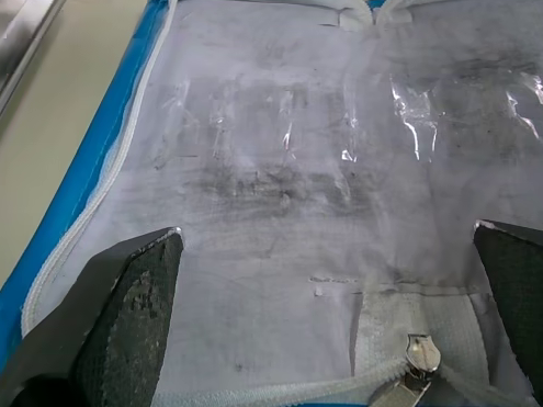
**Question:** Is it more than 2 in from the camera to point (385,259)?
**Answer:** Yes.

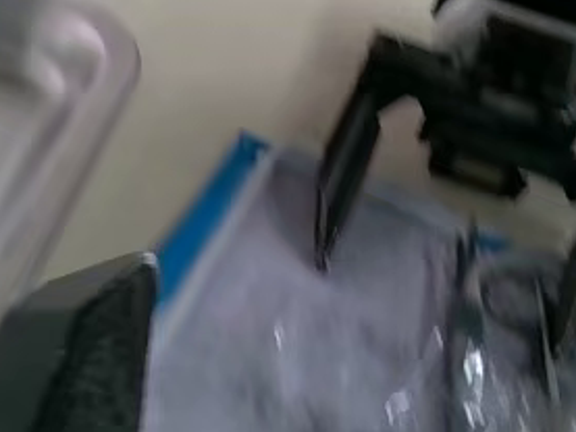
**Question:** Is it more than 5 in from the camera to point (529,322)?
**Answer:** Yes.

